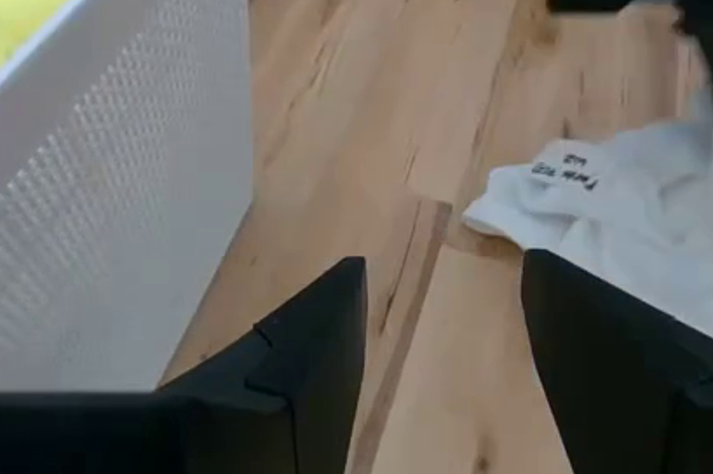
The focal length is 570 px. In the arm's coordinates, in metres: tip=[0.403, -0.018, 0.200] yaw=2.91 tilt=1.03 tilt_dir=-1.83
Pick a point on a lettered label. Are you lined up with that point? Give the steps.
Lettered label: at (567, 171)
Where the gripper would land if it went straight down: below the picture
Error right in the picture ≈ 0.101 m
Error up in the picture ≈ 0.172 m
Picture right, in the arm's axes = (cos(yaw), sin(yaw)) = (cos(2.91), sin(2.91)) = (-0.973, 0.230)
Picture up, in the arm's axes = (-sin(yaw), cos(yaw)) = (-0.230, -0.973)
Move = error right · picture right + error up · picture up = 0.101 · (-0.973, 0.230) + 0.172 · (-0.230, -0.973) = (-0.138, -0.144) m
New position = tip + move = (0.403, -0.018) + (-0.138, -0.144) = (0.265, -0.162) m
Length of the move = √((-0.138)² + (-0.144)²) = 0.199 m
Lined up (within 0.02 m)? 0.199 ≥ 0.02, so no
